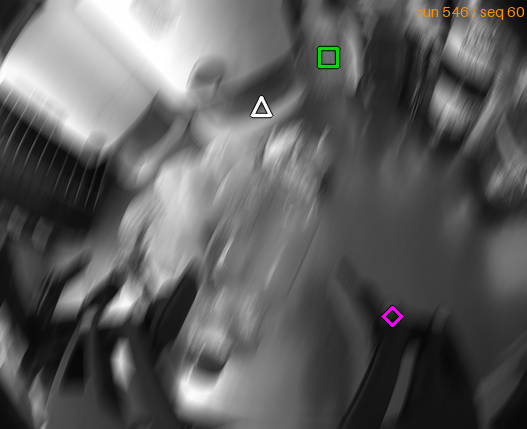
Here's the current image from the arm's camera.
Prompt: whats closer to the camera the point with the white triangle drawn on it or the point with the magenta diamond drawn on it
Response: point with the magenta diamond drawn on it

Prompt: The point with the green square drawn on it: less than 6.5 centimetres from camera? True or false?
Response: False.

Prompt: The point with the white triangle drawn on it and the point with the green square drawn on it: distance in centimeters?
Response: 9.5

